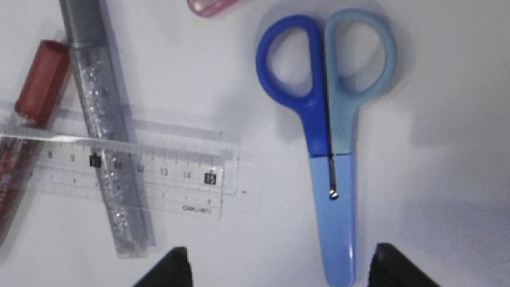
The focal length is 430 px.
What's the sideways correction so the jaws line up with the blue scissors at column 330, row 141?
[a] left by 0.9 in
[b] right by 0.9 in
b

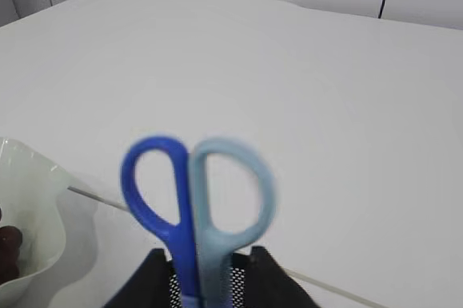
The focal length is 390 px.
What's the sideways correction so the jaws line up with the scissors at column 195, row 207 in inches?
left by 0.1 in

